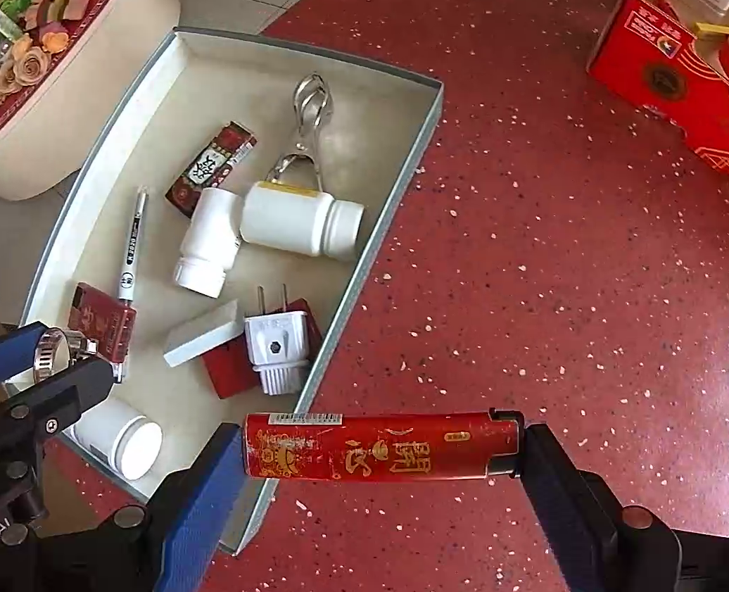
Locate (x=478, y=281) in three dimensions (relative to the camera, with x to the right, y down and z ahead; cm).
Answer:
(6.5, -0.9, 24.0)

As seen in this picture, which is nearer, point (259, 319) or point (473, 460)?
point (473, 460)

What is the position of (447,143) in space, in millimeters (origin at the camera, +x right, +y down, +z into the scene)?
(51, -95, 255)

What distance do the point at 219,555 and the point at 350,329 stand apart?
0.558 feet

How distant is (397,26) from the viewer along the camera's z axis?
276 millimetres

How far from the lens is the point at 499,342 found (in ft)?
0.764

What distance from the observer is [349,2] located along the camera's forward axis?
0.286 m

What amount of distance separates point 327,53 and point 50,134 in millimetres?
835

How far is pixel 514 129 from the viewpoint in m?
0.252

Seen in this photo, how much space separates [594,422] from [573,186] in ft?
0.468

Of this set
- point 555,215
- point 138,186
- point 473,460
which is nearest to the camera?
point 473,460

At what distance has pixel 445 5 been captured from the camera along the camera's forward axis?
0.902 feet

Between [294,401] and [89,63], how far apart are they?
0.864m

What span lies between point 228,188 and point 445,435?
21.4 cm

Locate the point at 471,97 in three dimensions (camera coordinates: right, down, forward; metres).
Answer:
(0.069, -0.131, 0.259)

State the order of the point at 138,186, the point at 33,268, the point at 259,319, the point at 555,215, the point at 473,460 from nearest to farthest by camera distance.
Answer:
the point at 473,460
the point at 259,319
the point at 555,215
the point at 138,186
the point at 33,268

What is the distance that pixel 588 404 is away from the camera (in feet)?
0.722

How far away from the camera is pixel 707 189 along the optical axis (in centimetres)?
22.9

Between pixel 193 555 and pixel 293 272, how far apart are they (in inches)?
7.30

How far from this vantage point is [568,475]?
3.30 inches

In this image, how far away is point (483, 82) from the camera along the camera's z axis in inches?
10.25

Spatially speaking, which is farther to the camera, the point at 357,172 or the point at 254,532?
the point at 357,172

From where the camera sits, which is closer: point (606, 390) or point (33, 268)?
point (606, 390)
